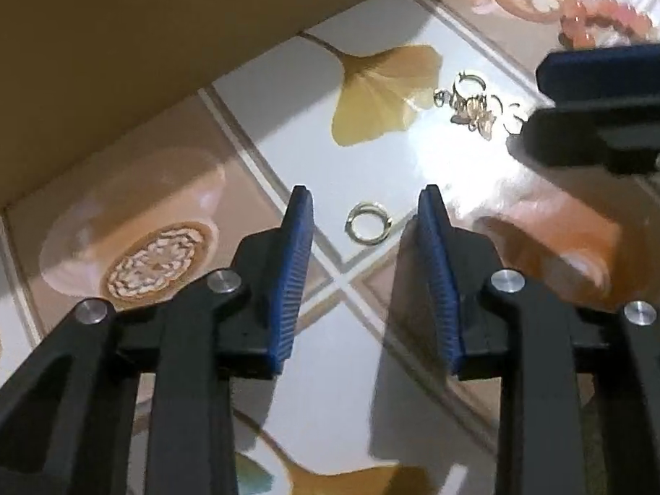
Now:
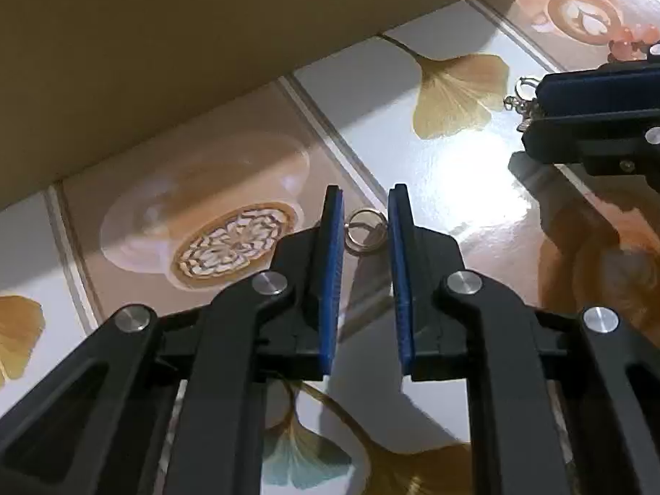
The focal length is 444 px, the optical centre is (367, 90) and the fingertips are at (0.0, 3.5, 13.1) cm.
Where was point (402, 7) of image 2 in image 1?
[327, 1]
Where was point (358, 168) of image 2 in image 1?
[272, 180]
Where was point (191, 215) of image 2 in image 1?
[117, 237]
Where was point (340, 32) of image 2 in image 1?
[263, 35]
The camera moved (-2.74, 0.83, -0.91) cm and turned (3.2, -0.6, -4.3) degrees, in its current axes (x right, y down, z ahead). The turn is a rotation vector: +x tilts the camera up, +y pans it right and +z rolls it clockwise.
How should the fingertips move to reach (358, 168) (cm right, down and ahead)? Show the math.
Same point in image 1: (272, 180)
Lens distortion: small
With the camera's turn undone = (272, 180) rotated by (-3.2, 0.6, 4.3) degrees = (268, 199)
Parallax in x = 268 - 358 = -90 px
Pixels from centre = 268 - 367 = -99 px
Depth = (focal length · move right - pixels from centre · move ahead) / parallax = (444 · (-2.74) - (-99) · (-0.91)) / (-90) = (-1216.56 - 90.09) / (-90) = -1306.65 / (-90) = 14.5 cm
Right of the camera = (x - centre x) · depth / focal length = (358 - 367) · 14.5 / 444 = -0.3 cm
Down from the camera = (y - centre y) · depth / focal length = (168 - 90) · 14.5 / 444 = 2.5 cm
From the fingertips = (right, down, depth) - fingertips = (-0.3, 2.5, 14.5) - (0.0, 3.5, 13.1) = (-0.3, -1.0, 1.4) cm
Is that point where the fingertips would close? no
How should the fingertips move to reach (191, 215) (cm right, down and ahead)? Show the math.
Same point in image 1: (117, 237)
Lens distortion: too large to triangulate
Depth ≈ 12.8 cm
Right of the camera ≈ -5.5 cm
Down from the camera ≈ 3.9 cm
From the fingertips = (right, down, depth) - fingertips = (-5.5, 3.9, 12.8) - (0.0, 3.5, 13.1) = (-5.5, 0.4, -0.3) cm
Is that point where the fingertips would close? no
